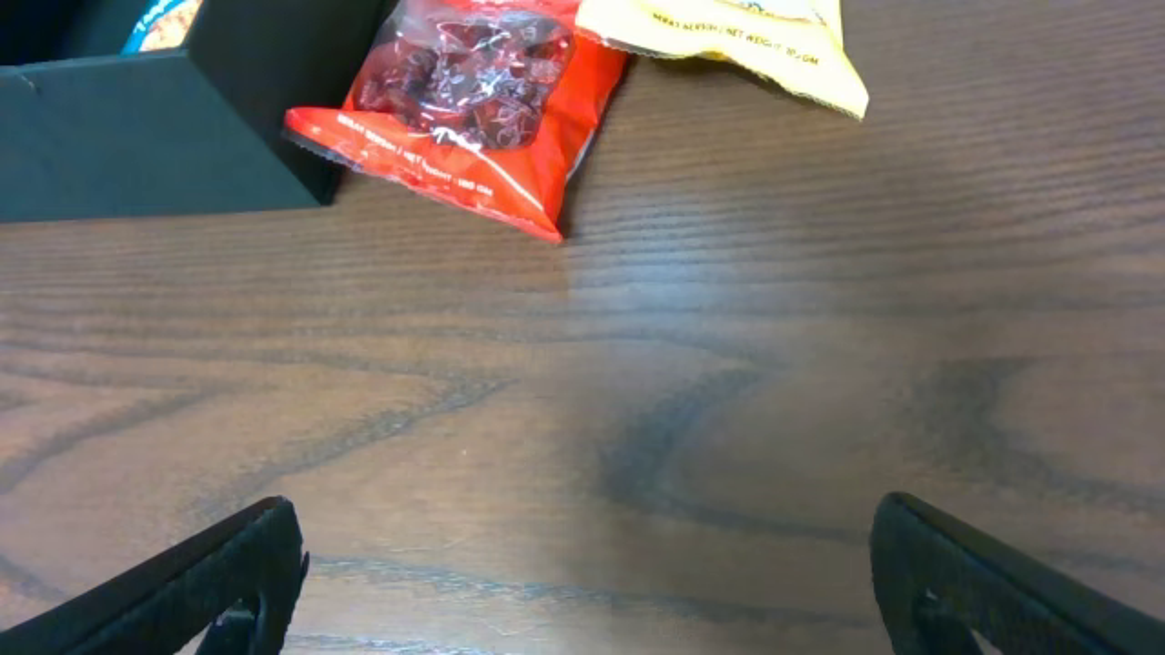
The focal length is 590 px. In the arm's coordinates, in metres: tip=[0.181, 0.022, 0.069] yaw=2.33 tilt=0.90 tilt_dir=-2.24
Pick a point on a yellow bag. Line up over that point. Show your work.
Yellow bag: at (774, 35)
Where the gripper would land: (626, 574)
Offset right in the image ≈ 0.061 m
Offset up in the image ≈ 0.175 m
Image right, in the arm's axes = (cos(yaw), sin(yaw)) = (cos(2.33), sin(2.33)) = (-0.688, 0.725)
Image up, in the arm's axes = (-sin(yaw), cos(yaw)) = (-0.725, -0.688)
Move = offset right × image right + offset up × image up = 0.061 × (-0.688, 0.725) + 0.175 × (-0.725, -0.688) = (-0.169, -0.076) m
Target = tip + move = (0.181, 0.022) + (-0.169, -0.076) = (0.012, -0.054) m
Length of the move = √((-0.169)² + (-0.076)²) = 0.185 m
Lined up to begin with (within 0.02 m)? 0.185 ≥ 0.02, so no
